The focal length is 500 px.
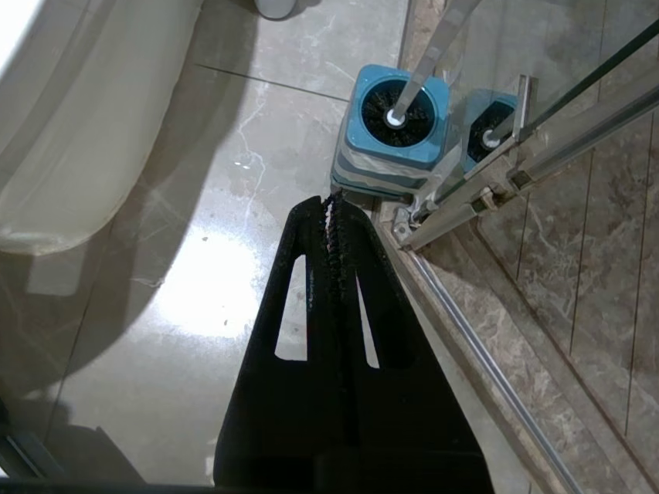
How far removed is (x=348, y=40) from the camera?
728mm

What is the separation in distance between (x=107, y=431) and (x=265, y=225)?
1.060 ft

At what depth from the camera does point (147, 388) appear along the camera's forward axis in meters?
0.604

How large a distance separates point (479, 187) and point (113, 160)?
0.407 metres

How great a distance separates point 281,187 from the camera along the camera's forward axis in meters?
0.673

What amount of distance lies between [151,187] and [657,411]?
0.710 meters

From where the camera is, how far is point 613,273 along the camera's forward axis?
692mm

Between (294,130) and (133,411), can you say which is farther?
(294,130)

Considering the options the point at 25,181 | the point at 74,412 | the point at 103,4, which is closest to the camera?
the point at 103,4

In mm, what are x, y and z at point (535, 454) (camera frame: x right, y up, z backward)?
(241, -246, -625)

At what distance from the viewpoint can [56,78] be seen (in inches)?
12.34

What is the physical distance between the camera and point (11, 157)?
12.29 inches

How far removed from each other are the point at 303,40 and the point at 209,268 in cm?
35.3

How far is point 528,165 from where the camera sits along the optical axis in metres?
0.357

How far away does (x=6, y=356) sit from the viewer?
585 mm

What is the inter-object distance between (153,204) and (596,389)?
0.613m

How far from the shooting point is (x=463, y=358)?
0.642m

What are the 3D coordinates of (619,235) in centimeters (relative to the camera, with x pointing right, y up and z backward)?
(38.1, 1.5, -70.5)

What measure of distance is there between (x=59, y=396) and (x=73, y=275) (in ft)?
0.494

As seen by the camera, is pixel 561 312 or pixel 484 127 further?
pixel 561 312

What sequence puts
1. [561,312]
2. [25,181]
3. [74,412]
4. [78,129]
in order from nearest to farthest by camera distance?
[25,181], [78,129], [74,412], [561,312]

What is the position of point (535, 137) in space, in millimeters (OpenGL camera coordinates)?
(136, 73, -349)
